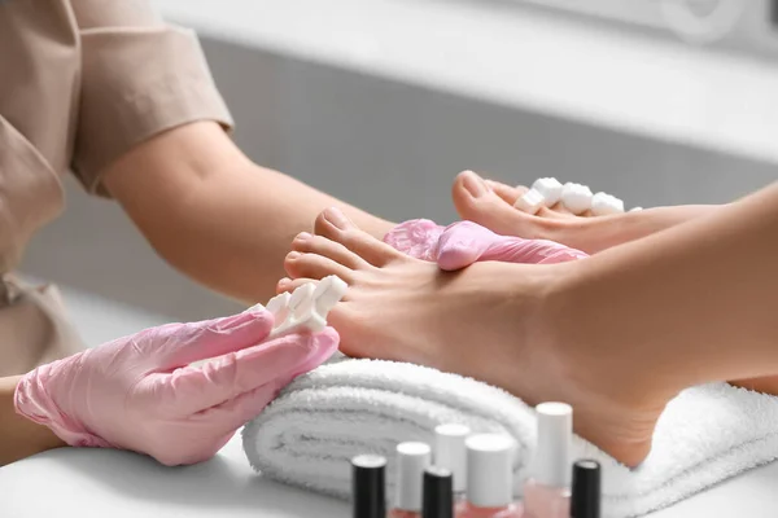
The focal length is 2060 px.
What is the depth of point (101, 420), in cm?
111.5
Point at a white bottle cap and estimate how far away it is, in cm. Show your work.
Pixel: (554, 444)
Edges: (551, 486), (555, 403)
Span in pixels = √((555 − 551)² + (486 − 403)²) = 83 px
Real span ≈ 4.0 cm
Distance from the camera = focal length × real span / span in pixels = 2060 × 4.0 / 83 = 99.3 cm
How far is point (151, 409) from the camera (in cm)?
107.9
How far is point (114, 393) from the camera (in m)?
1.10
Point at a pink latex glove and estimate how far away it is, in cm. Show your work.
Pixel: (170, 387)
Edges: (20, 413), (336, 349)
Span in pixels = √((336 − 20)² + (413 − 349)²) = 322 px
Real span ≈ 17.2 cm
Distance from the camera = focal length × real span / span in pixels = 2060 × 17.2 / 322 = 110.0 cm
